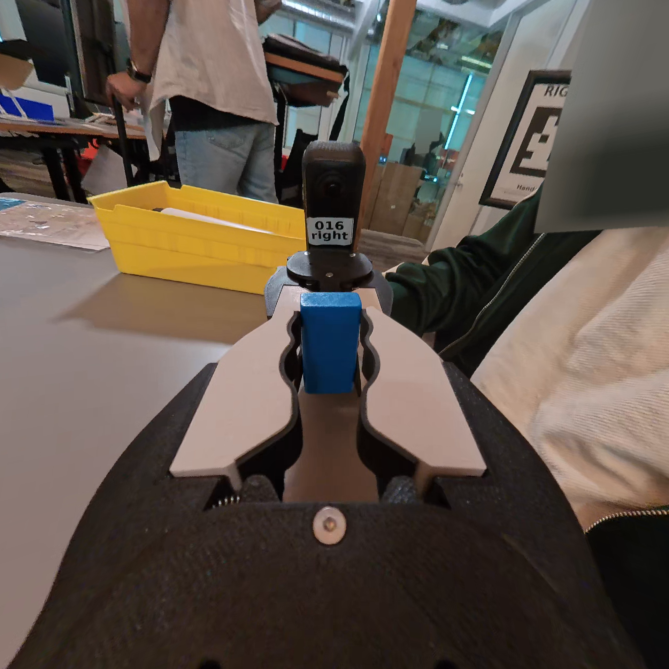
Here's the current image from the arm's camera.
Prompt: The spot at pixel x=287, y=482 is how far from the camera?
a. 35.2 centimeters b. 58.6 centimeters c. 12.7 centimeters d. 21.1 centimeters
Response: d. 21.1 centimeters

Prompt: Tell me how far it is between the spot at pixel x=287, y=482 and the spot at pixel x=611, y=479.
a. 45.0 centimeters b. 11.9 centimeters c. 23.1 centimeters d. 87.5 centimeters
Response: c. 23.1 centimeters

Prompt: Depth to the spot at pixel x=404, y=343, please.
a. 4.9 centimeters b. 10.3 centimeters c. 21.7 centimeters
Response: b. 10.3 centimeters

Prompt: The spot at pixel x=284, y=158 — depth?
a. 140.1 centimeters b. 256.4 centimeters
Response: b. 256.4 centimeters

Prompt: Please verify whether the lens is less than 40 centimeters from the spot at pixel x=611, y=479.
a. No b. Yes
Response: b. Yes

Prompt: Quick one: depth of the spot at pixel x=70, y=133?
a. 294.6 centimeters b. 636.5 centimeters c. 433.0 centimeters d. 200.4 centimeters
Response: d. 200.4 centimeters

